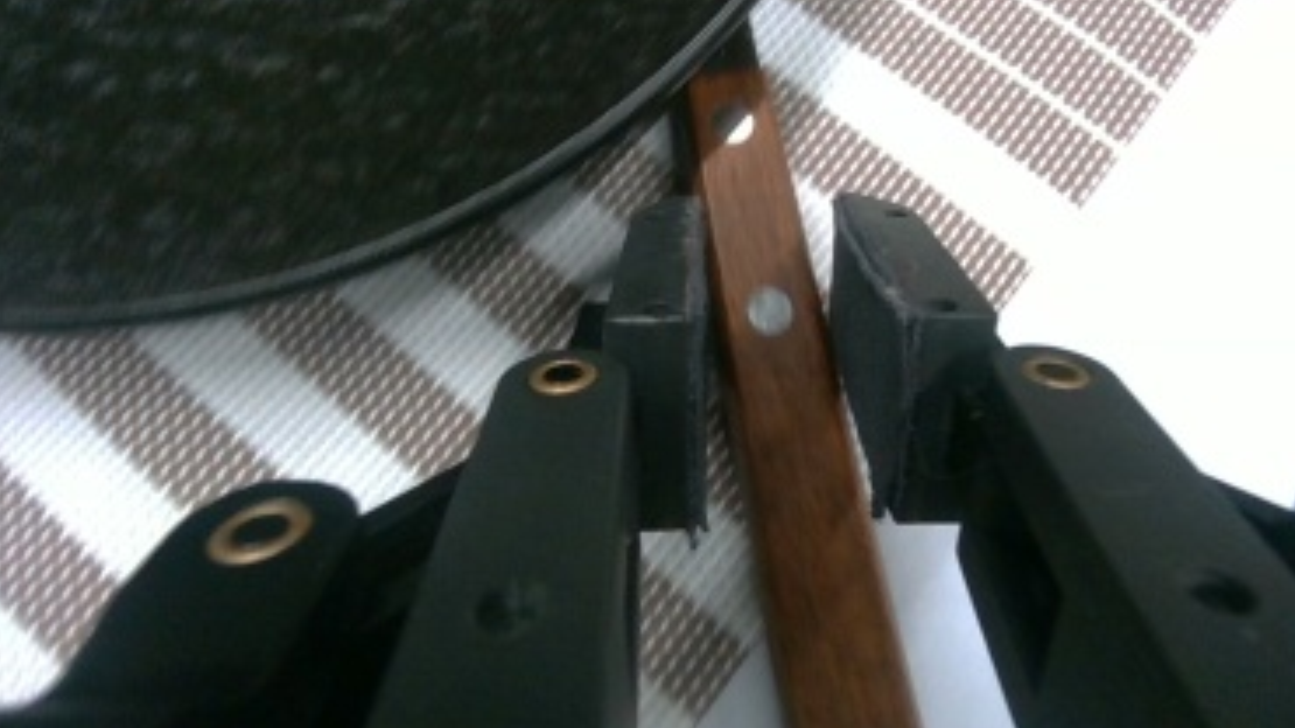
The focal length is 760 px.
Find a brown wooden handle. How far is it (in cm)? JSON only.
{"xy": [827, 610], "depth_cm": 8.8}
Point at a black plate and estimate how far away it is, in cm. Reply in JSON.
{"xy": [302, 71], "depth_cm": 10.3}
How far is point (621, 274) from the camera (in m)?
0.09
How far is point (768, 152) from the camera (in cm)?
10.3
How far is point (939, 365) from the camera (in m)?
0.08
